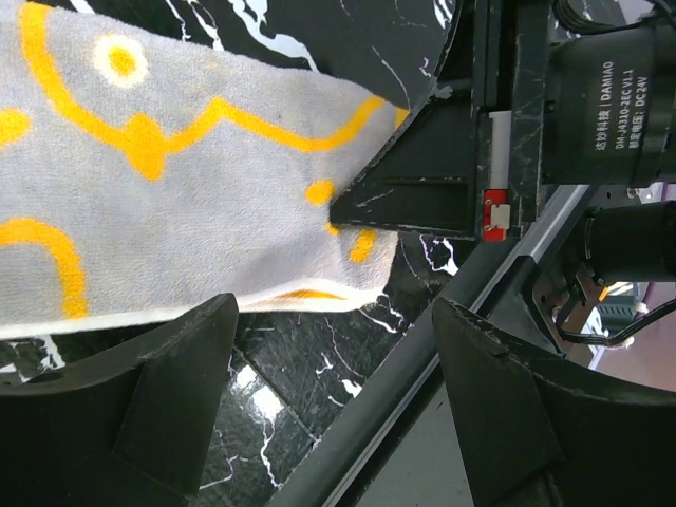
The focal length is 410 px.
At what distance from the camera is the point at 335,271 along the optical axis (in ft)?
0.697

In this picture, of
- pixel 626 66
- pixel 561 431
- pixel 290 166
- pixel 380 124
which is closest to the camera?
pixel 561 431

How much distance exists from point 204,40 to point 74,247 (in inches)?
4.53

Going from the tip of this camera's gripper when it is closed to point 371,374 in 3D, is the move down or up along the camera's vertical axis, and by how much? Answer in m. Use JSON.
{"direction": "down", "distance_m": 0.048}

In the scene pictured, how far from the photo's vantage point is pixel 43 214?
15.2 cm

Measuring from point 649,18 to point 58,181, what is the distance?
224 mm

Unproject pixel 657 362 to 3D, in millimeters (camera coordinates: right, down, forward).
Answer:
(330, 110, 423)

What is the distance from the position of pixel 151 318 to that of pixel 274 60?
5.67 inches

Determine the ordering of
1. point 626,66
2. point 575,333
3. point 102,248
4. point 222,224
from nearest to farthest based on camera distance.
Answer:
point 626,66 < point 102,248 < point 222,224 < point 575,333

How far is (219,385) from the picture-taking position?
0.429ft

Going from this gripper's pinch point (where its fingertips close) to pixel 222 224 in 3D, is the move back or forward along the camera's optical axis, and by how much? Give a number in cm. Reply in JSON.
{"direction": "forward", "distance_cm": 3.7}

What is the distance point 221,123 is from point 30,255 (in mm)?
95

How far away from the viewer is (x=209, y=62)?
189mm

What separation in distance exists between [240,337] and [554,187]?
0.305 metres

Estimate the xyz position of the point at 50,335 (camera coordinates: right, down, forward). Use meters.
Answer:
(-0.113, 0.030, 0.159)

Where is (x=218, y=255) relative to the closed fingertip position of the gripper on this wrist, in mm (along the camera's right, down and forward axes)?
(-52, -20, 35)

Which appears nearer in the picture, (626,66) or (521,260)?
(626,66)

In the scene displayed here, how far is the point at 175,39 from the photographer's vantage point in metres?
0.190

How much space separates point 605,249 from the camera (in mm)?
324

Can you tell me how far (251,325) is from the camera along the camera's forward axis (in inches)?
7.95

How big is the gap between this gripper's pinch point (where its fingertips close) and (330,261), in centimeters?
6.5

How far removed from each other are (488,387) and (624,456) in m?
0.044

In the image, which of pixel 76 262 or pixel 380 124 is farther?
pixel 380 124

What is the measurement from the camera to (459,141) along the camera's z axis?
178 mm

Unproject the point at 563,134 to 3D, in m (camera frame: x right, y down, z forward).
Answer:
(0.084, -0.046, 0.152)

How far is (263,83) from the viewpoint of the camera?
202mm

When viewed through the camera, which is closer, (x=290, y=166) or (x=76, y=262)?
(x=76, y=262)
